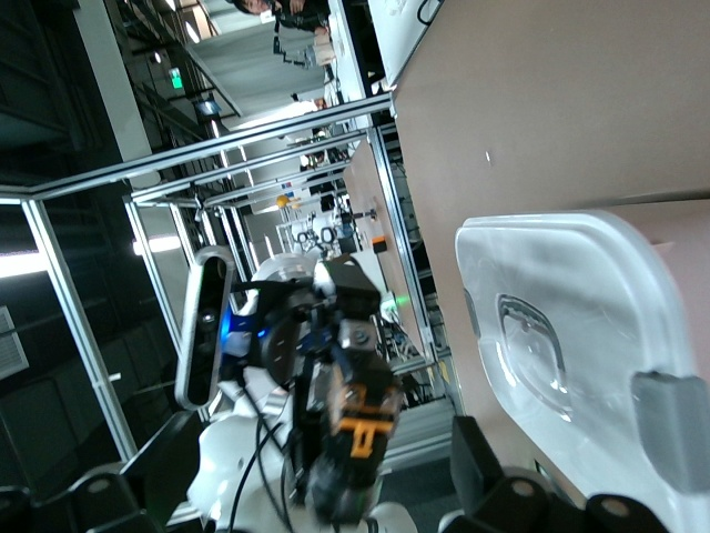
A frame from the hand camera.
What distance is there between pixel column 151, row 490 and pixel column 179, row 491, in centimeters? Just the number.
2

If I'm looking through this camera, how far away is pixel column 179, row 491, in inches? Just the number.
5

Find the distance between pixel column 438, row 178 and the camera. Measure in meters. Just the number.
1.07

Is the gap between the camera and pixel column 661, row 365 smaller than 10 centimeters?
no

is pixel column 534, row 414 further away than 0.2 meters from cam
yes

